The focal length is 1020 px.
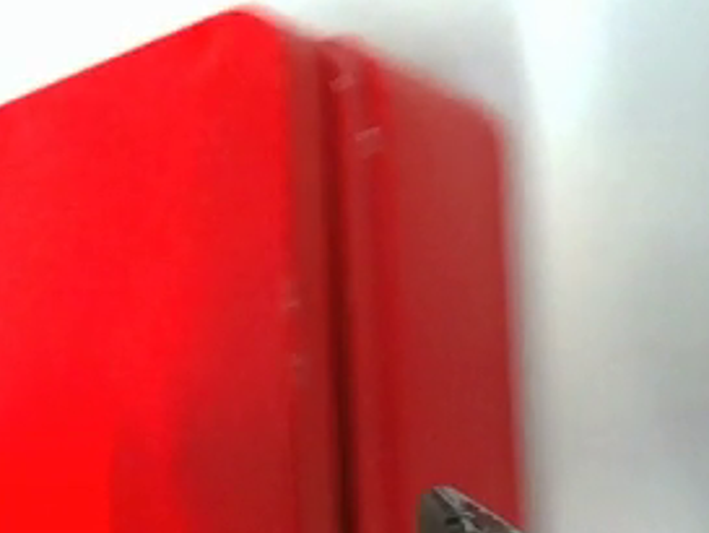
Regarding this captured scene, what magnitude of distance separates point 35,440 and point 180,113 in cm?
7.4

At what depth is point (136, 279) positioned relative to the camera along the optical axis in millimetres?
193

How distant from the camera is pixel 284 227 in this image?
0.579 feet

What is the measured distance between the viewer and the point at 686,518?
203 millimetres

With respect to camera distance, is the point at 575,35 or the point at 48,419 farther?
the point at 575,35

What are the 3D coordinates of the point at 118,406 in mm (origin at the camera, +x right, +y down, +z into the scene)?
(-46, 27, 192)

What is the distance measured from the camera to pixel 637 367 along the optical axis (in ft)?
0.693

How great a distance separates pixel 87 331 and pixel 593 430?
10.5 cm

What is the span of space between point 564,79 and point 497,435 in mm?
76

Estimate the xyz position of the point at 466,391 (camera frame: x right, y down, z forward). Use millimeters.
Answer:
(22, 26, 210)

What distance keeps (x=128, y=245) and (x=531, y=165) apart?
3.50 inches

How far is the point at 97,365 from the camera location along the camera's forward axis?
0.644ft

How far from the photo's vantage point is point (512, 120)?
0.232m

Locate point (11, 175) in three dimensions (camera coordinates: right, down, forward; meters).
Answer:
(-0.074, -0.020, 0.217)

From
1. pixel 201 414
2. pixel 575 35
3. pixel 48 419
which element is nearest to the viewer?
pixel 201 414

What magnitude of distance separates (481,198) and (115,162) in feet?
0.251

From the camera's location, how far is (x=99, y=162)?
202 mm

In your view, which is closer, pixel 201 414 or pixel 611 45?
pixel 201 414

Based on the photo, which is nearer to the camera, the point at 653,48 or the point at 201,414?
the point at 201,414

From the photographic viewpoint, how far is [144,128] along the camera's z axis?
19.6 cm

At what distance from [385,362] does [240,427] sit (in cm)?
3.1

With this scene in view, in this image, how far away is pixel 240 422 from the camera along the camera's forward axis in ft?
0.580

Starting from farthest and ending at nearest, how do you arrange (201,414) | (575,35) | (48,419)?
(575,35)
(48,419)
(201,414)
